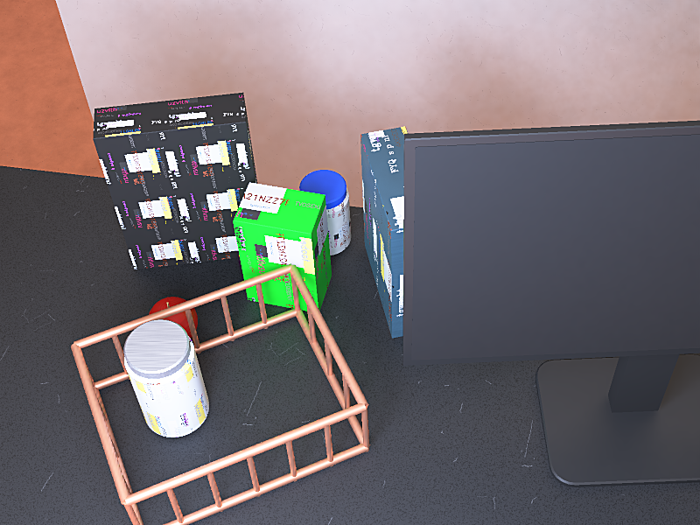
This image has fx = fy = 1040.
Question: Camera-to-box at [177, 176] range?
Answer: The depth is 1.28 meters.

Question: Camera-to-jar at [166, 378] range?
Answer: The depth is 1.15 meters.

Question: Camera-to-point [131, 216] range?
Answer: The depth is 1.33 meters.

Question: Camera-to-point [197, 437] range?
Answer: The depth is 1.24 meters.

Question: Camera-to-point [320, 268] range?
Answer: The depth is 1.31 meters.

Question: Camera-to-point [577, 401] range?
Answer: The depth is 1.24 meters.

